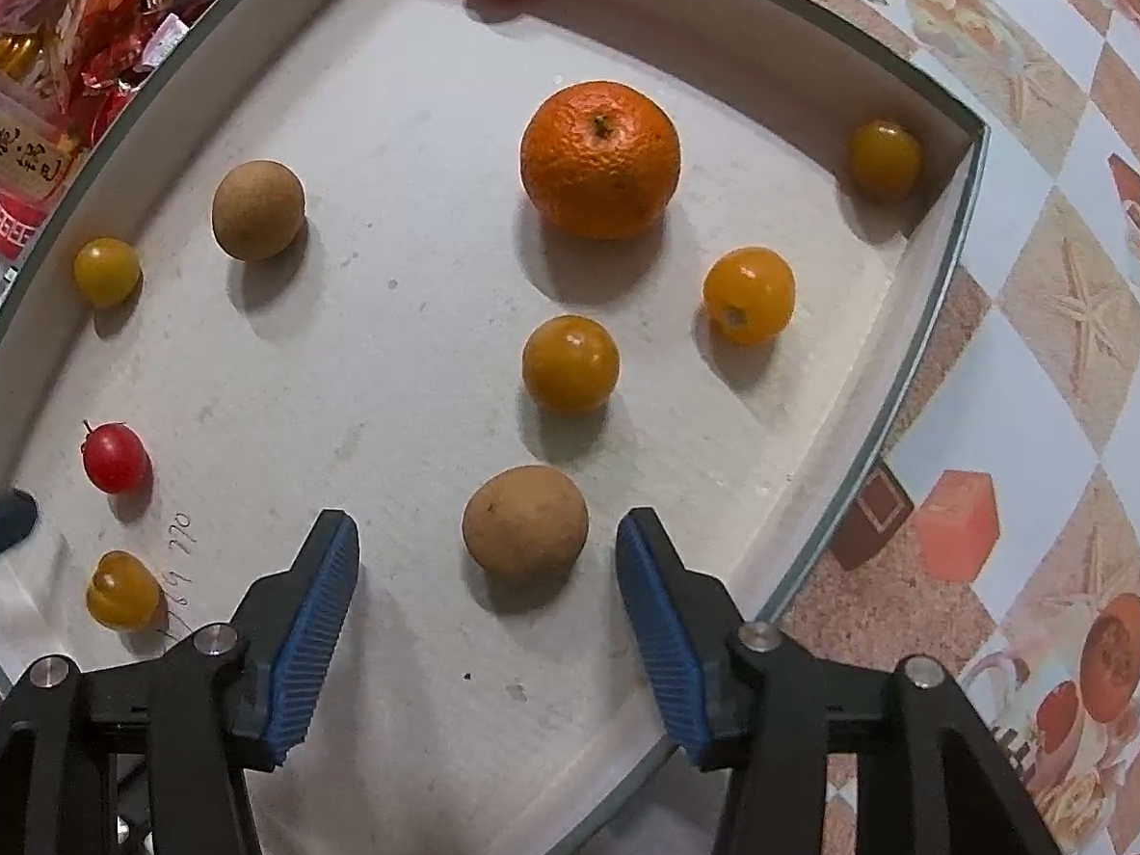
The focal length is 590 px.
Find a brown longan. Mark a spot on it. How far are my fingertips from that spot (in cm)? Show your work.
Where the fingertips would meet: at (489, 537), depth: about 12.9 cm
Brown longan: at (524, 524), depth: about 11.2 cm
Forward = object depth - fingertip depth = 11.2 - 12.9 = -1.7 cm
Right of the fingertips: about 0.7 cm
Down from the fingertips: about -0.7 cm
Distance = sqrt(forward^2 + right^2 + down^2) = sqrt((-1.7)^2 + 0.7^2 + (-0.7)^2) = 2.0 cm
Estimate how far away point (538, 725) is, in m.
0.123
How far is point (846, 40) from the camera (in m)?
0.111
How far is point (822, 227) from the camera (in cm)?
13.3
